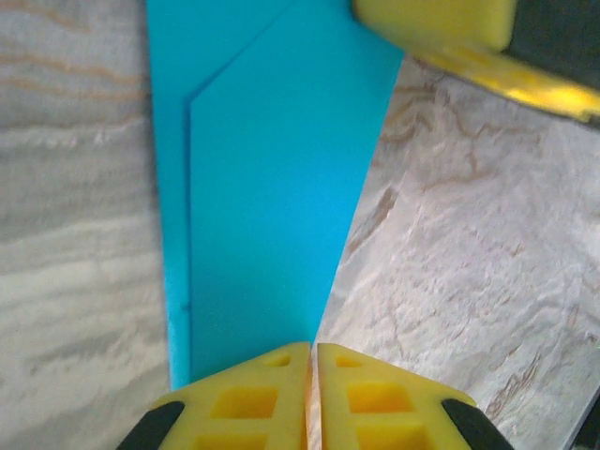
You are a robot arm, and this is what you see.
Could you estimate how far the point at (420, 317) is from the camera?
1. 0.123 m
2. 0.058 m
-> 1
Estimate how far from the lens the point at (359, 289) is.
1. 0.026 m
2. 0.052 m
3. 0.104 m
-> 3
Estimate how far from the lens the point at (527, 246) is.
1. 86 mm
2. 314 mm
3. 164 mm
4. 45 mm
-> 3
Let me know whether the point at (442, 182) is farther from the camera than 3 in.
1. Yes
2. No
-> 1
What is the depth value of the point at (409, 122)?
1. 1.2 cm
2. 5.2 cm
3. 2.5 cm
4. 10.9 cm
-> 4
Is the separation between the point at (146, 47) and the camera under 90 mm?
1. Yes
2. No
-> 1
